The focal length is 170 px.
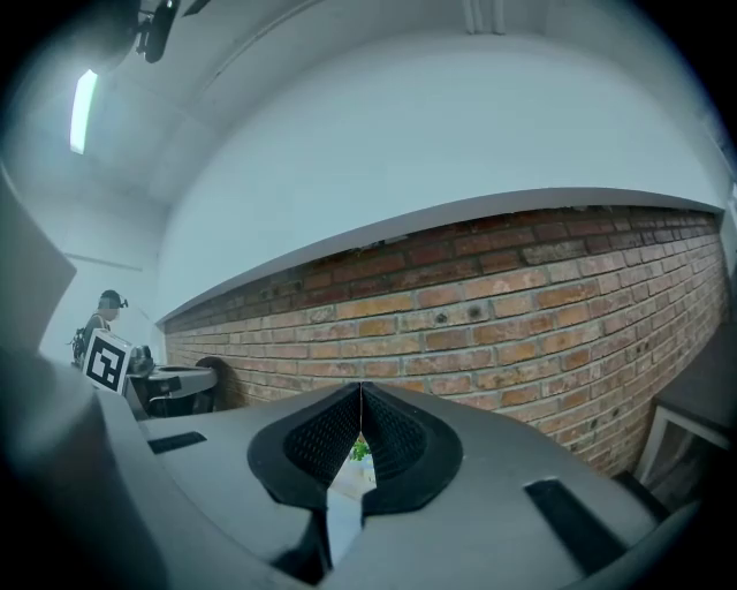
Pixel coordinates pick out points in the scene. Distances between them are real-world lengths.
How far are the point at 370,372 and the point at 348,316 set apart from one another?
7.03 inches

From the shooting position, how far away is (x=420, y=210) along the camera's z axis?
33.5cm

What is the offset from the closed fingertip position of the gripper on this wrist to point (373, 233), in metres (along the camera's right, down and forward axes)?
(0.025, -0.209, 0.306)

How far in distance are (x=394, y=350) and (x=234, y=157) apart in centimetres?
135.2

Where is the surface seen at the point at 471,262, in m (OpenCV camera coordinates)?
(0.275, -0.091, 0.411)

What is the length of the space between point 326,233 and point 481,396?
1.885ft

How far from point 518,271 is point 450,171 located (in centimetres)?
30.0

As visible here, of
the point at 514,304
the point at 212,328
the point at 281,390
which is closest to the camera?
the point at 514,304

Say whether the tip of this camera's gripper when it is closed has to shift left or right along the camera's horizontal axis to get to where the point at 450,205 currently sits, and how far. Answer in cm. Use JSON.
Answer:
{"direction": "right", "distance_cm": 18.4}

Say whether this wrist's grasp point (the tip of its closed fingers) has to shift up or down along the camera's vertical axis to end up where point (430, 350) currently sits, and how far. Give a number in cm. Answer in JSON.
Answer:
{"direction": "down", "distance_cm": 8.7}

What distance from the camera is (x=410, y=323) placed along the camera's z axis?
456 millimetres

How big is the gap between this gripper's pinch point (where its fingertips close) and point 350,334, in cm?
41.6

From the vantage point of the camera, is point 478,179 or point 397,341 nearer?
point 478,179

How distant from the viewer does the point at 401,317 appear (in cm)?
46.7

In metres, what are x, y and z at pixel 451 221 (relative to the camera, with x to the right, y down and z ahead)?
(0.212, -0.186, 0.387)

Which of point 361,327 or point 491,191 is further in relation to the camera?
point 361,327

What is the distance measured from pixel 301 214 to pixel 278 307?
367 mm

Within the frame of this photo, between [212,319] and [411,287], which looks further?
[212,319]

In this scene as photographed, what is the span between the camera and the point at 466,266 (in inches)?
16.33

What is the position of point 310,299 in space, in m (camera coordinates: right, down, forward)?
(-0.192, 0.006, 0.583)

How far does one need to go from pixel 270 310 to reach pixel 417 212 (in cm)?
63.3

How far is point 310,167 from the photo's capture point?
465 mm

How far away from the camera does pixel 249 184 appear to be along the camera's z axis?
596 mm

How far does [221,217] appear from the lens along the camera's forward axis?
657 mm

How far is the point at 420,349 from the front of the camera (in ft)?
1.439

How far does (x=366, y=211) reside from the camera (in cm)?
37.6

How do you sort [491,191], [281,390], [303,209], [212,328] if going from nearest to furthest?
[491,191] < [303,209] < [281,390] < [212,328]
